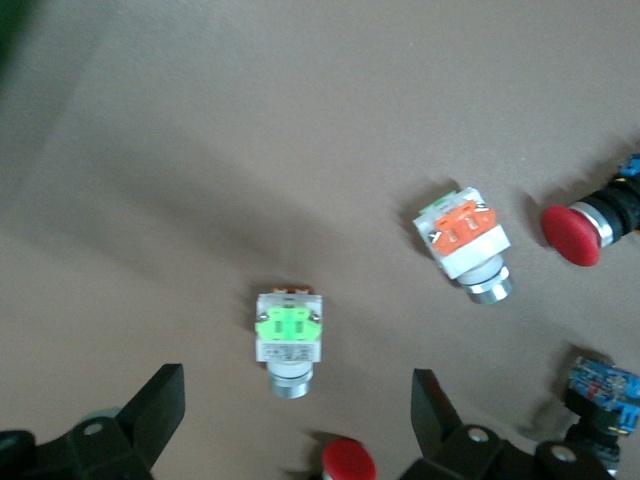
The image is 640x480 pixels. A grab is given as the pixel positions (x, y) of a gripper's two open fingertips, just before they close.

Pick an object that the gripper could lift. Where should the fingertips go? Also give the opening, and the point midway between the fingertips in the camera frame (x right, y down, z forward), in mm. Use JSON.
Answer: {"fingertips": [[418, 272], [508, 221]], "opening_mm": 59, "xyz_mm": [82, 2, 226]}

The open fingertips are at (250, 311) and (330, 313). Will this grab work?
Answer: Yes

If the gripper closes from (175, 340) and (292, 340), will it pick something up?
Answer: No

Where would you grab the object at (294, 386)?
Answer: [[245, 339], [336, 339]]

